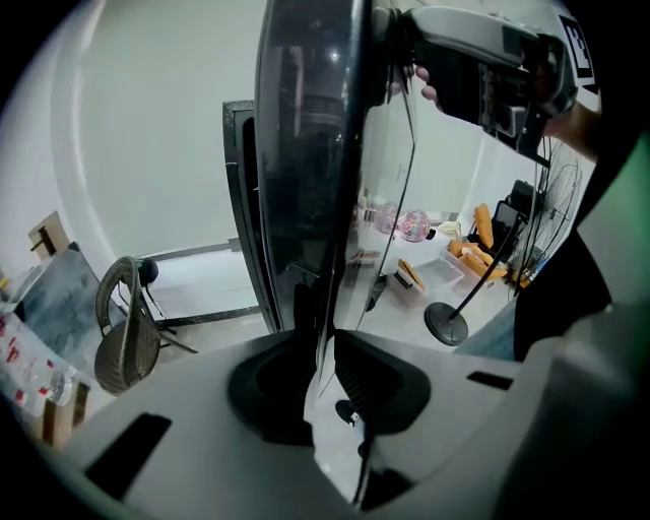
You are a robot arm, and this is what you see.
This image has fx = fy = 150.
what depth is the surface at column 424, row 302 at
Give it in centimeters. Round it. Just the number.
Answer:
105
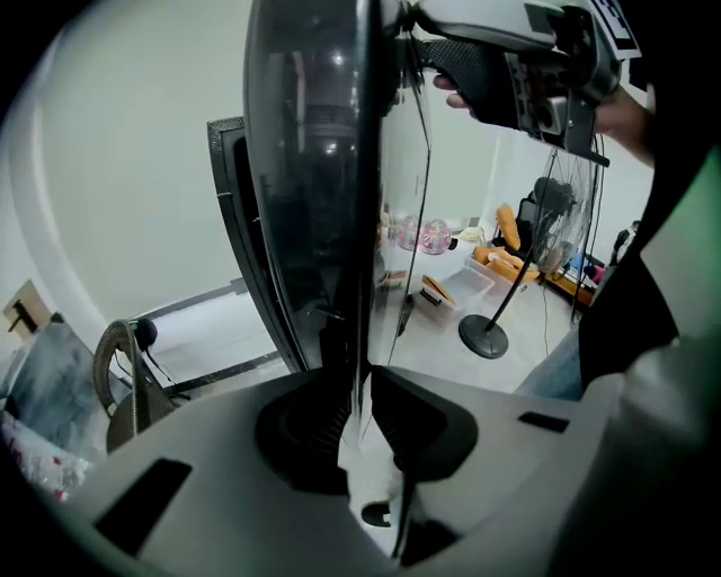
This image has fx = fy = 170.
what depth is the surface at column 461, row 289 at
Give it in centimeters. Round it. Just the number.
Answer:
142
